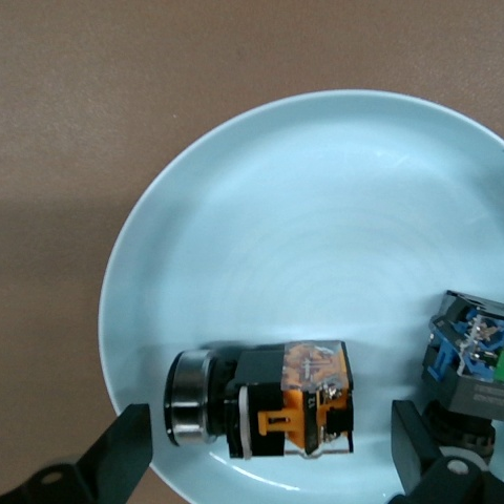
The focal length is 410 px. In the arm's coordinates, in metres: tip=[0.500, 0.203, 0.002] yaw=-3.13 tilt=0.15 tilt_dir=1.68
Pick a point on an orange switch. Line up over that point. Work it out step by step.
Orange switch: pixel (275, 400)
Going straight down, the gripper lands at: (273, 410)
Offset right in the image: about 0.003 m
Offset up in the image: about 0.019 m
Image right, in the arm's axes = (cos(yaw), sin(yaw)) = (cos(-3.13), sin(-3.13)) = (-1.000, -0.012)
Image up, in the arm's axes = (-sin(yaw), cos(yaw)) = (0.012, -1.000)
Move = offset right * image right + offset up * image up = 0.003 * (-1.000, -0.012) + 0.019 * (0.012, -1.000) = (-0.003, -0.019) m
New position = tip + move = (0.500, 0.203) + (-0.003, -0.019) = (0.497, 0.184) m
Distance to move = sqrt((-0.003)^2 + (-0.019)^2) = 0.019 m
Already lined up (within 0.02 m)? 0.019 < 0.02, so yes
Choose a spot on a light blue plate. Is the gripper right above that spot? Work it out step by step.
Light blue plate: pixel (350, 230)
Going straight down, the gripper lands at: (273, 410)
Offset right in the image: about 0.033 m
Offset up in the image: about 0.070 m
Image right, in the arm's axes = (cos(yaw), sin(yaw)) = (cos(-3.13), sin(-3.13)) = (-1.000, -0.012)
Image up, in the arm's axes = (-sin(yaw), cos(yaw)) = (0.012, -1.000)
Move = offset right * image right + offset up * image up = 0.033 * (-1.000, -0.012) + 0.070 * (0.012, -1.000) = (-0.032, -0.070) m
New position = tip + move = (0.500, 0.203) + (-0.032, -0.070) = (0.468, 0.133) m
Distance to move = sqrt((-0.032)^2 + (-0.070)^2) = 0.077 m
Lined up (within 0.02 m)? 0.077 >= 0.02, so no
